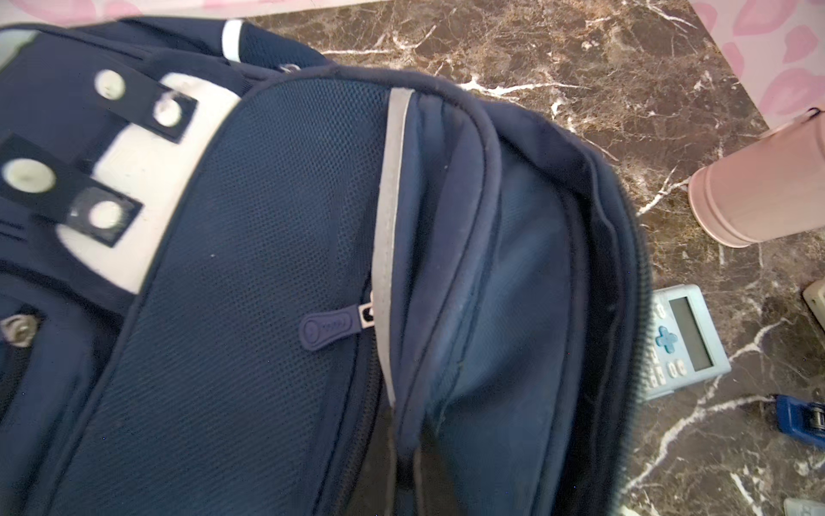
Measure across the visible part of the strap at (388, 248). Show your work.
Physical span ≈ 9.8 cm
Opposite edges: (381, 367), (398, 88)
Span in pixels = √((398 − 381)² + (367 − 88)²) = 280 px
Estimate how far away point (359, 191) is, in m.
0.118
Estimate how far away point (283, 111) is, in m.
0.131
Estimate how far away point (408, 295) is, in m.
0.091
